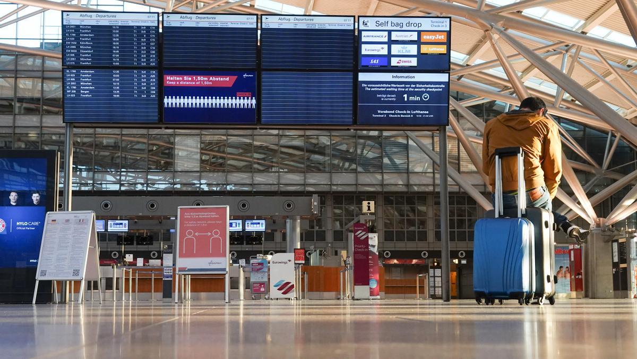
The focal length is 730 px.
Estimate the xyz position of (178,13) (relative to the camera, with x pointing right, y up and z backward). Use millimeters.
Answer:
(-2864, 3379, -14984)

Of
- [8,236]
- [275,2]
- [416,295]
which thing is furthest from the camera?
[416,295]

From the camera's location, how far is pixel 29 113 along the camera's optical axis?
44.2 meters

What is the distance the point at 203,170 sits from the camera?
44.1m

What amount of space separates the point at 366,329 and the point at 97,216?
1051 inches

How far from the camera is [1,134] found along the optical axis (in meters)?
43.8

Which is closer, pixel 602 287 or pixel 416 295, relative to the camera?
pixel 602 287

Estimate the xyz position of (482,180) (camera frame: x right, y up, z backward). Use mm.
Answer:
(10236, -66, -45906)

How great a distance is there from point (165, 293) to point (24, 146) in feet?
73.4

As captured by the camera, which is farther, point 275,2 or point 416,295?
point 416,295

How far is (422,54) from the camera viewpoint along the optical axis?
15.0m

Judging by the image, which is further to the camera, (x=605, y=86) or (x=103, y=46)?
(x=605, y=86)

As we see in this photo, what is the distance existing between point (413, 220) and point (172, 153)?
1522cm

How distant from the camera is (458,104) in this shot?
31172mm

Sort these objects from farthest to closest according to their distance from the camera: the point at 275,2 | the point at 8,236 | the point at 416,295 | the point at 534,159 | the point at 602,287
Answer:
the point at 416,295 → the point at 275,2 → the point at 602,287 → the point at 8,236 → the point at 534,159

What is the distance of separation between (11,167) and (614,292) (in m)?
24.3

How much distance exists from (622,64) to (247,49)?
18.8 meters

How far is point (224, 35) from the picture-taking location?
49.4 ft

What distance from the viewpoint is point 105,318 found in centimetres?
530

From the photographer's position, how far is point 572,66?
25.2m

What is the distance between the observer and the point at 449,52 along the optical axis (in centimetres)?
1526

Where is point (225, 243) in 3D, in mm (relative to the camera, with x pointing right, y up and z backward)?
(-1818, -1261, -14414)

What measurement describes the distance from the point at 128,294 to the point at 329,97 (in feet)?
62.1
